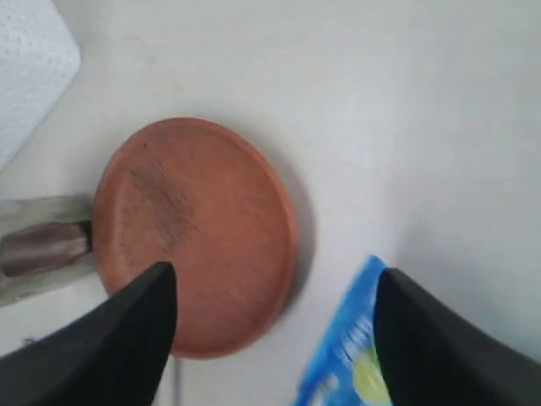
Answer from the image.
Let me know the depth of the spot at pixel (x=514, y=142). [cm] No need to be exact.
about 19cm
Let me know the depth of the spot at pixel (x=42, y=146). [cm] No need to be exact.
about 33cm
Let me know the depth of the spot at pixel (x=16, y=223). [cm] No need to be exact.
about 25cm
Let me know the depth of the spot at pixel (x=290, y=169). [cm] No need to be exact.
about 24cm
